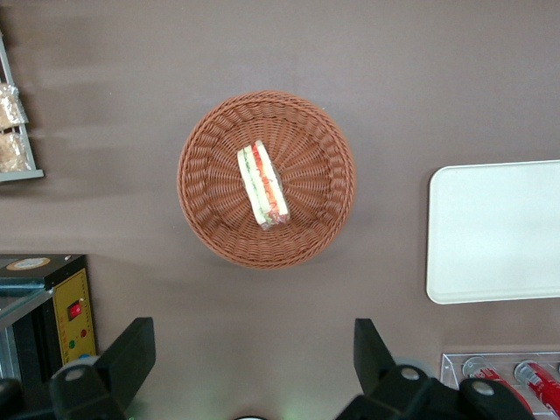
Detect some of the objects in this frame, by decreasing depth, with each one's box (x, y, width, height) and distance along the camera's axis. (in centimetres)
clear plastic bin: [440, 352, 120, 67]; 68.4 cm
white rectangular tray: [427, 160, 133, 144]; 63.0 cm
brown wicker basket: [178, 91, 177, 178]; 59.0 cm
packaged bread: [0, 133, 32, 39]; 57.6 cm
gray rack: [0, 32, 44, 151]; 57.0 cm
black and yellow machine: [0, 255, 96, 133]; 52.3 cm
wrapped sandwich: [237, 140, 53, 90]; 51.7 cm

